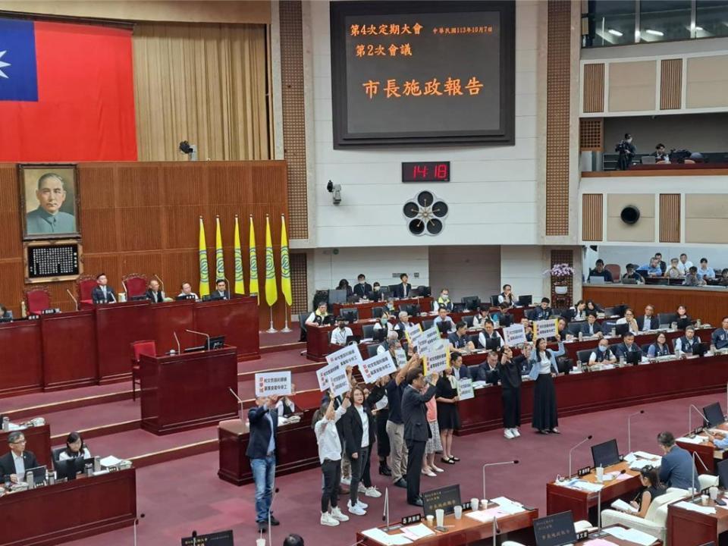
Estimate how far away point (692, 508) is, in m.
8.305
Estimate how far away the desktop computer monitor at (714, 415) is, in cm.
1150.8
